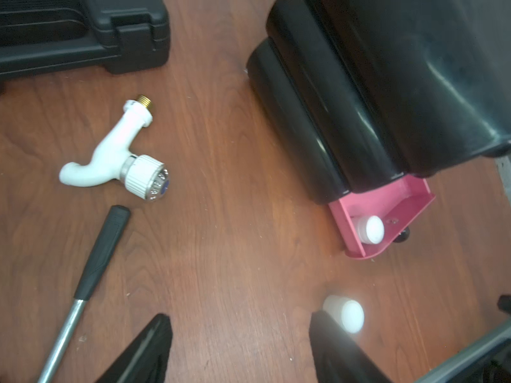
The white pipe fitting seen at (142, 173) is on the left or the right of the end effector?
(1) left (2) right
(1) left
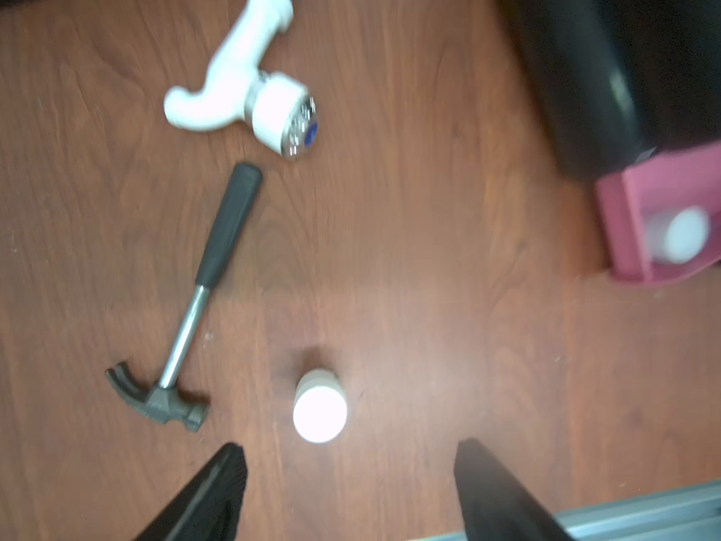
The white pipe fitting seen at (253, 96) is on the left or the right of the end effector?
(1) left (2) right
(1) left
